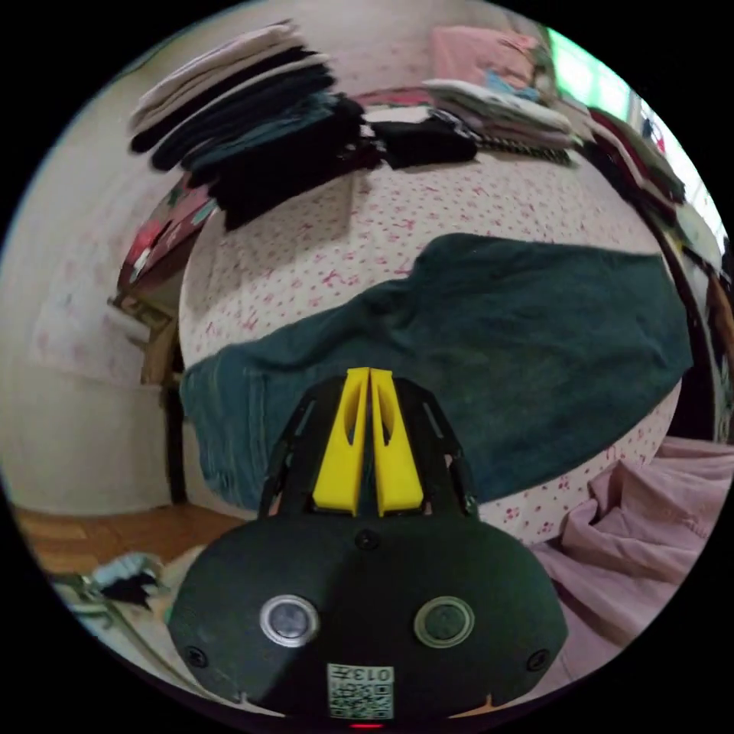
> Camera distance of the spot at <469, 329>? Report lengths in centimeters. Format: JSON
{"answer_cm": 20.8}
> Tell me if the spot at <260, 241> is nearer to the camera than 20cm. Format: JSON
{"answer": false}
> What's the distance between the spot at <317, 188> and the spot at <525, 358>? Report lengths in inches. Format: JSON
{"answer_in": 18.7}
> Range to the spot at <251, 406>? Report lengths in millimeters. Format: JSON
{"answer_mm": 216}
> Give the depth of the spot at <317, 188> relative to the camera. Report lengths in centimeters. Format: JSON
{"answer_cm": 33.9}
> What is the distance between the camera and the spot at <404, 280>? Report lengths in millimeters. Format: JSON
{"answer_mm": 224}
